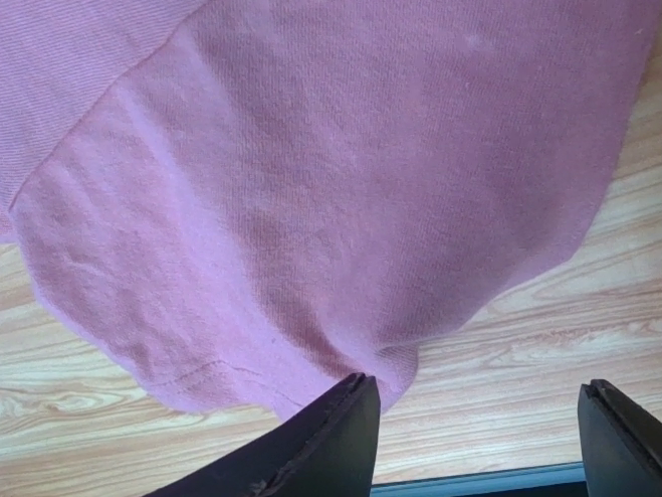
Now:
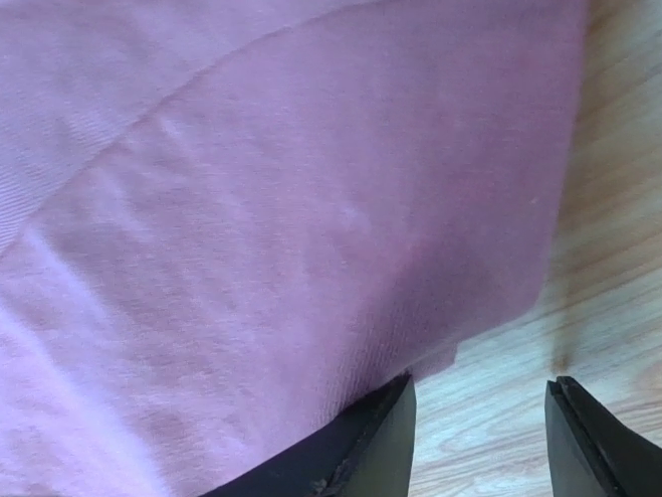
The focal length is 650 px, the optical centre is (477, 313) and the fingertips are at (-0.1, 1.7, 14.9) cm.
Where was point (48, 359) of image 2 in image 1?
[170, 159]
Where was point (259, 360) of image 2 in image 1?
[356, 181]
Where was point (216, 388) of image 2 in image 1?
[313, 203]
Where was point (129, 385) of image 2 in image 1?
[242, 187]
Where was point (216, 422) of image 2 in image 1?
[306, 236]
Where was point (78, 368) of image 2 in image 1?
[197, 168]
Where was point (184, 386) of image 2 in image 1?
[284, 199]
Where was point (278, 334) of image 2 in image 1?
[380, 154]
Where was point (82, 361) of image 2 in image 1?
[202, 161]
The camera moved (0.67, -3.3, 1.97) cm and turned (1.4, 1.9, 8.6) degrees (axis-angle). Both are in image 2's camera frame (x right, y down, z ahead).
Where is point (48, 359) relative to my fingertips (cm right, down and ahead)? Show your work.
Same point in image 1: (170, 159)
Lens distortion: small
Without the rotation = (170, 159) rotated by (-1.4, -1.9, -8.6) degrees = (126, 223)
Shift in y = 223 - 359 = -136 px
Pixels from centre = 223 - 313 = -90 px
Depth = (focal length · move down - pixels from centre · move ahead) / shift = (650 · (-3.3) - (-90) · 1.97) / (-136) = (-2145 - (-177.3)) / (-136) = -1967.7 / (-136) = 14.5 cm
Right of the camera = (x - centre x) · depth / focal length = (48 - 477) · 14.5 / 650 = -9.6 cm
Down from the camera = (y - centre y) · depth / focal length = (359 - 313) · 14.5 / 650 = 1.0 cm
Offset = (right, down, depth) - fingertips = (-9.6, 1.0, 14.5) - (-0.1, 1.7, 14.9) = (-9.5, -0.7, -0.4) cm
Between the fingers? no
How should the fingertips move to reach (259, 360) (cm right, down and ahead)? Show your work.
Same point in image 1: (356, 181)
Lens distortion: small
Without the rotation = (356, 181) rotated by (-1.4, -1.9, -8.6) degrees = (317, 218)
Shift in y = 218 - 360 = -142 px
Pixels from centre = 218 - 313 = -95 px
Depth = (focal length · move down - pixels from centre · move ahead) / shift = (650 · (-3.3) - (-95) · 1.97) / (-142) = (-2145 - (-187.15)) / (-142) = -1957.85 / (-142) = 13.8 cm
Right of the camera = (x - centre x) · depth / focal length = (259 - 477) · 13.8 / 650 = -4.6 cm
Down from the camera = (y - centre y) · depth / focal length = (360 - 313) · 13.8 / 650 = 1.0 cm
Offset = (right, down, depth) - fingertips = (-4.6, 1.0, 13.8) - (-0.1, 1.7, 14.9) = (-4.5, -0.7, -1.1) cm
Between the fingers? maybe
